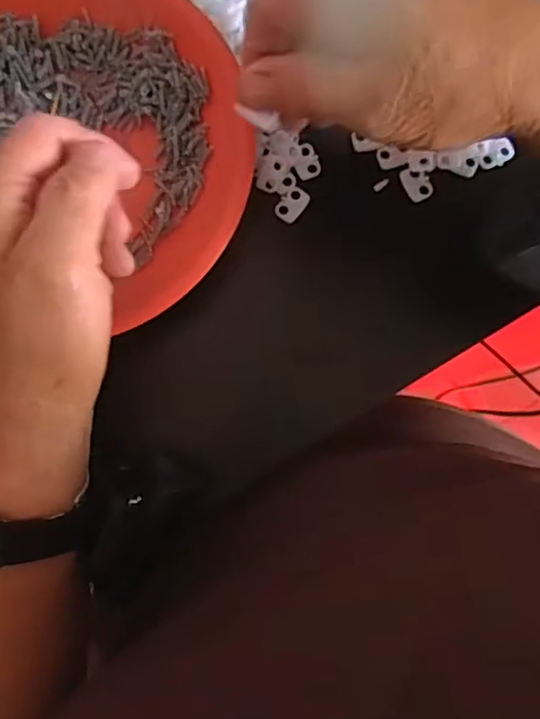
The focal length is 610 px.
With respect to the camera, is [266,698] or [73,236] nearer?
[73,236]

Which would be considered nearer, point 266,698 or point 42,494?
point 42,494

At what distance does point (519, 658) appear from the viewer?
0.852 feet

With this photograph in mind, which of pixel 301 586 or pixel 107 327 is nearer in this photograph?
pixel 107 327

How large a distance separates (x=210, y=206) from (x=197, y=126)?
0.145 feet

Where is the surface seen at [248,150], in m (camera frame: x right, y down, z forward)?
(-0.011, -0.101, 0.303)

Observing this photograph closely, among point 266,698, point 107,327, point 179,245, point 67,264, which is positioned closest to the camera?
point 67,264

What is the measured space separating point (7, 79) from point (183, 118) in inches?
3.78

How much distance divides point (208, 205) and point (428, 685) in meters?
0.24

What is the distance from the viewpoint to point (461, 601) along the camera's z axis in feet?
0.90

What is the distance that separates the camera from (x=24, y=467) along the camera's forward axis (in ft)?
0.71

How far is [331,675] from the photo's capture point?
0.873 feet

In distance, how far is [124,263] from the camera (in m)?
0.27

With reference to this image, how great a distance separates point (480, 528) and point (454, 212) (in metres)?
0.16

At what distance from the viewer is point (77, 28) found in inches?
12.72

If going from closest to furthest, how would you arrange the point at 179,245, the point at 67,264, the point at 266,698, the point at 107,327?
the point at 67,264
the point at 107,327
the point at 266,698
the point at 179,245

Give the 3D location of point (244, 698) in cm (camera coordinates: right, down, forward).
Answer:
(-1.1, 14.3, 25.1)

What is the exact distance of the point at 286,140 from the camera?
328mm

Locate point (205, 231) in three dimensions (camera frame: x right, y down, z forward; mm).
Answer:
(-33, -63, 307)

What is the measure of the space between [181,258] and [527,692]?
245 millimetres

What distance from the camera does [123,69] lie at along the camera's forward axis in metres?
0.33

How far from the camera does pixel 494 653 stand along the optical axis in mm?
264

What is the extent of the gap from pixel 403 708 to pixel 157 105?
0.31 metres
